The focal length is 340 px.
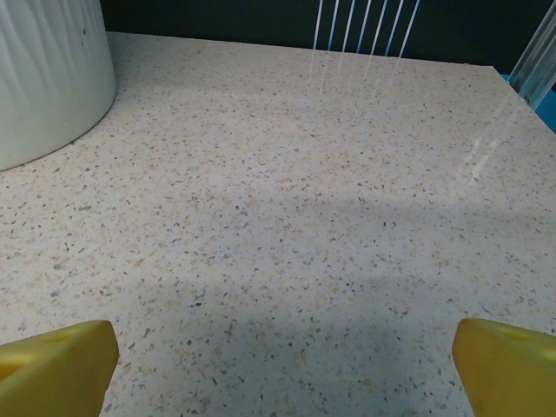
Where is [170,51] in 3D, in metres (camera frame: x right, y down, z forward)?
(-0.121, -0.179, 0.378)

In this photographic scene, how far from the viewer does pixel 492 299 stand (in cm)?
19.6

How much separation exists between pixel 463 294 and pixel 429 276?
2.0 centimetres

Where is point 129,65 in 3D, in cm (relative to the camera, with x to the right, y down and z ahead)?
(-15.5, -15.1, 34.8)

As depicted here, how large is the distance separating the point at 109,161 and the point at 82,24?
0.293 ft

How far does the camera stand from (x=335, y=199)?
241 millimetres

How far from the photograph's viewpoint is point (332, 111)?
320 mm

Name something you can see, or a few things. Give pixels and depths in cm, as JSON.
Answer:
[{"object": "bin", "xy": [48, 78], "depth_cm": 21.0}]

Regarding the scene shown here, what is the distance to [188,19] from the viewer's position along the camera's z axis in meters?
0.402

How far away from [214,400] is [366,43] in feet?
1.382

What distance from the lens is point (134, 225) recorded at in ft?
0.688

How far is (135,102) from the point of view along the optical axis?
11.86 inches

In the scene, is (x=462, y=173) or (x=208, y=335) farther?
(x=462, y=173)

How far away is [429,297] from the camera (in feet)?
0.634

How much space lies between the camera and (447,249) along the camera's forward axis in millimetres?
219

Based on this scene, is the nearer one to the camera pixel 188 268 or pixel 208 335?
pixel 208 335

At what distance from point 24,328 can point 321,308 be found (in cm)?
14.7

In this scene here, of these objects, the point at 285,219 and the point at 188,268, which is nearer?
the point at 188,268
